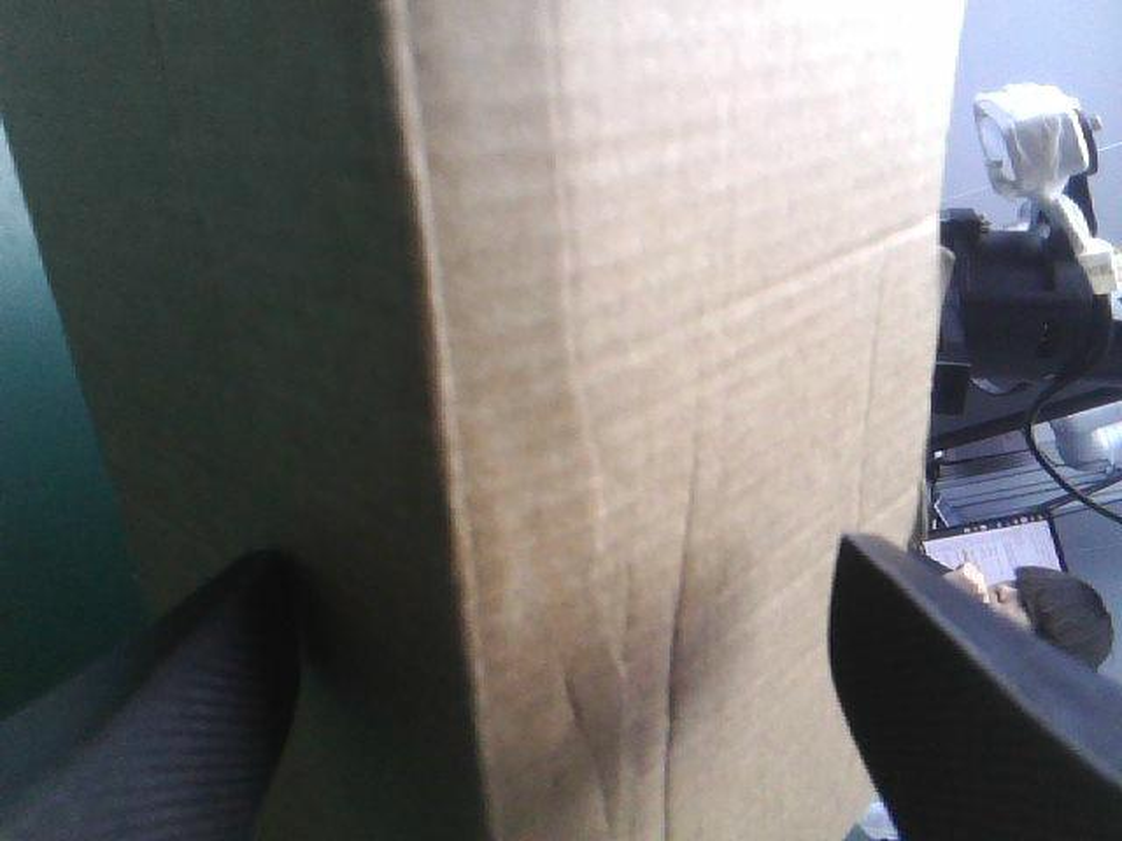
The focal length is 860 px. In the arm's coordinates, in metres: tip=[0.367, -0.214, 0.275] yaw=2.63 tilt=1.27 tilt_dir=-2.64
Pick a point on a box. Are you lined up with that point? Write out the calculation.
Box: pixel (667, 351)
Where the gripper would land if lowered vertically: (564, 604)
Error right in the picture ~ -0.014 m, ignoring height (the point only appears right of the landing spot because of the viewpoint)
Error up in the picture ~ 0.025 m
Picture right, in the arm's axes = (cos(yaw), sin(yaw)) = (cos(2.63), sin(2.63)) = (-0.872, 0.490)
Picture up, in the arm's axes = (-sin(yaw), cos(yaw)) = (-0.490, -0.872)
Move = error right * picture right + error up * picture up = -0.014 * (-0.872, 0.490) + 0.025 * (-0.490, -0.872) = (0.000, -0.029) m
Goal = tip + move = (0.367, -0.214) + (0.000, -0.029) = (0.367, -0.243) m
Length of the move = sqrt(0.000**2 + (-0.029)**2) = 0.029 m
Lined up (within 0.02 m)? 0.029 >= 0.02, so no
